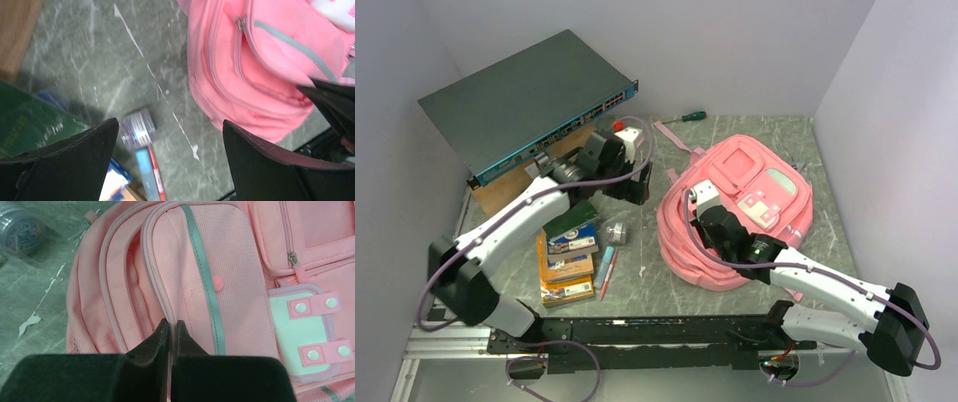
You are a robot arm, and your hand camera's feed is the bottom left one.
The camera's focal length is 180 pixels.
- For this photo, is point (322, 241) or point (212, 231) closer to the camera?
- Closer: point (212, 231)
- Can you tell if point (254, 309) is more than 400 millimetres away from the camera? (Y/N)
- N
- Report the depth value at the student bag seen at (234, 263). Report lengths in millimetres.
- 178 millimetres, roughly.
